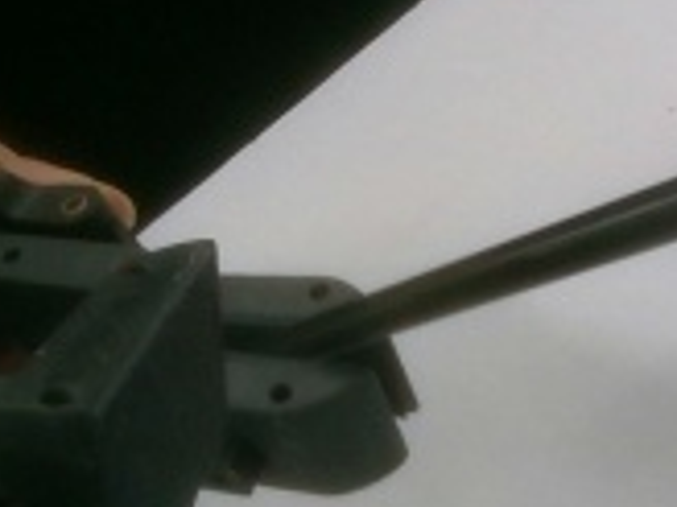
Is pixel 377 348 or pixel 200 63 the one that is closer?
pixel 377 348

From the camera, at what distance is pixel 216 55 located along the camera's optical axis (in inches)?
33.75

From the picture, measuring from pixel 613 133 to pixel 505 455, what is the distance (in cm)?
13.9

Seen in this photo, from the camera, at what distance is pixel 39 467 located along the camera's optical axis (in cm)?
6.7

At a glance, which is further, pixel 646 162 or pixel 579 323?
pixel 646 162

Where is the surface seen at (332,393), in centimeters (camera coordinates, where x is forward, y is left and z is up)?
(11.6, 0.1, -1.8)

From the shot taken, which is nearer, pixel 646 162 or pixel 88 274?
pixel 88 274

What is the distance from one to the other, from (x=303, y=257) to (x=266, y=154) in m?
0.11

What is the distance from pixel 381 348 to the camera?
0.12m

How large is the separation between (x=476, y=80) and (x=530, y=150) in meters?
0.08

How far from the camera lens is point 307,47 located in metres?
0.90

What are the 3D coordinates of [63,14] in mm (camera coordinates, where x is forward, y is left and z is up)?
(790, 234, 207)

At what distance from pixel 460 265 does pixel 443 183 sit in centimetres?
26.1

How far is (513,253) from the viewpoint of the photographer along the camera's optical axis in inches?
3.78

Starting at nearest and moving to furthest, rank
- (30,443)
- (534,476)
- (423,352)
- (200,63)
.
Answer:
(30,443), (534,476), (423,352), (200,63)

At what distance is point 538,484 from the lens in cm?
23.0

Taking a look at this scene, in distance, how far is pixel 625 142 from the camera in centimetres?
31.5

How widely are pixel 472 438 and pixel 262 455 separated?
0.14 m

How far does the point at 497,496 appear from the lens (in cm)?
23.4

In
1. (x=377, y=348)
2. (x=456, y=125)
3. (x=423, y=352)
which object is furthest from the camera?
(x=456, y=125)

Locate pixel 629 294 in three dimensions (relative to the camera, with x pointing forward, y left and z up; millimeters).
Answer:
(260, -87, -12)

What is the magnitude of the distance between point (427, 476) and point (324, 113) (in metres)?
0.26

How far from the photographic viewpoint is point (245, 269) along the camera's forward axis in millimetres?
396
